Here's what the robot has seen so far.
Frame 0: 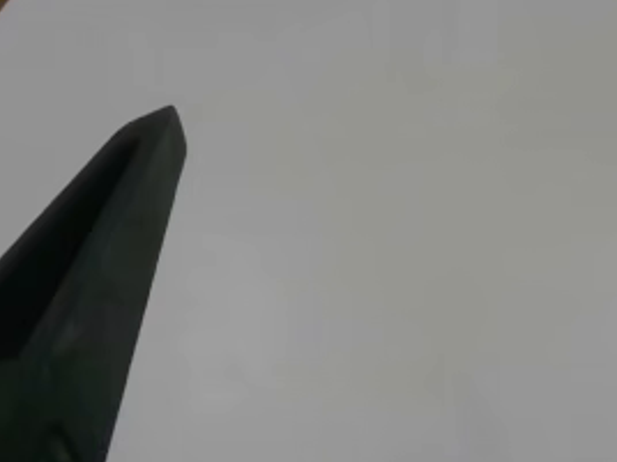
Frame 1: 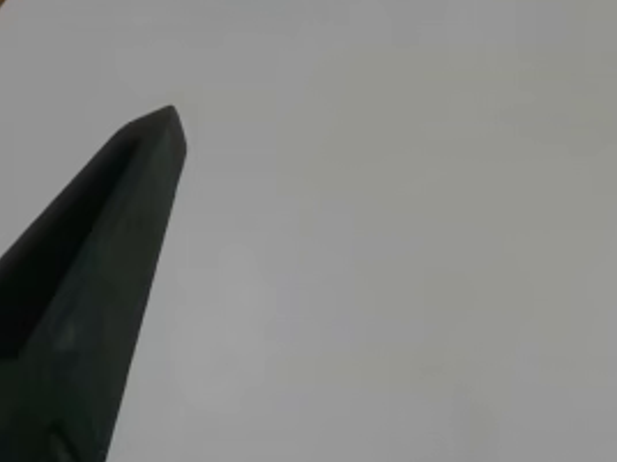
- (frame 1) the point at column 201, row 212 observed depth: 12.7 in
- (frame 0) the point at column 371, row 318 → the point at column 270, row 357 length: 1.5 in
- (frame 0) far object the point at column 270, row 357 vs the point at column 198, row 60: the point at column 198, row 60
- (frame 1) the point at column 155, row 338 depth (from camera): 11.1 in
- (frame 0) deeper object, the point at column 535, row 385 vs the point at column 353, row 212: the point at column 353, row 212
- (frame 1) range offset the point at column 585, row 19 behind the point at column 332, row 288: 3.9 in
